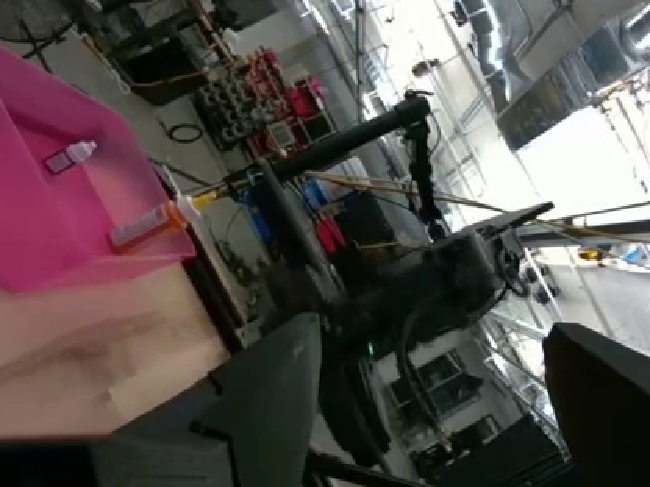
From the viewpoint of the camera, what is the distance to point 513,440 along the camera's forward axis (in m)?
3.12

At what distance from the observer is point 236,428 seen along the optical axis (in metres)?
0.06

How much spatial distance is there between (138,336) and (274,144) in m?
3.77

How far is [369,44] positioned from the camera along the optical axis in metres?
4.65

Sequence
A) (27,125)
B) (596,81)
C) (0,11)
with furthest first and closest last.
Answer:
(596,81)
(0,11)
(27,125)

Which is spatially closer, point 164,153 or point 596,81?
point 596,81

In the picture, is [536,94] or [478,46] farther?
[478,46]

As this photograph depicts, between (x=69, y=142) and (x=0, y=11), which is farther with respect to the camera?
(x=0, y=11)

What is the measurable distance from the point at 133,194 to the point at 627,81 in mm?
3038

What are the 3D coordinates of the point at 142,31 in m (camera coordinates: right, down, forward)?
(-1.244, -1.469, 3.706)

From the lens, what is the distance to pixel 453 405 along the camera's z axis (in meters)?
4.28

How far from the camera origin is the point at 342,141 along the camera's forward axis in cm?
111.2

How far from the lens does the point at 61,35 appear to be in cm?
250.8

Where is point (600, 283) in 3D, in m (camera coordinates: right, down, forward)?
(2.339, 0.338, 4.016)

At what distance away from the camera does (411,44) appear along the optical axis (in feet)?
15.25

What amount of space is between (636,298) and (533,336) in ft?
3.30

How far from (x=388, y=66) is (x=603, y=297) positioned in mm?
2834

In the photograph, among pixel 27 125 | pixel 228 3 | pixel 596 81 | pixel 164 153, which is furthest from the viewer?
pixel 228 3

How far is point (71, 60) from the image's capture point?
2831mm

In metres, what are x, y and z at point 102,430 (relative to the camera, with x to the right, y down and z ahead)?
(-0.169, 0.144, 0.411)

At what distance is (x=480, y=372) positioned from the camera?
171.80 inches

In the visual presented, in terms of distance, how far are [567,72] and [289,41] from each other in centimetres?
260.3

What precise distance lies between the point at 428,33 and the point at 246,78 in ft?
5.82
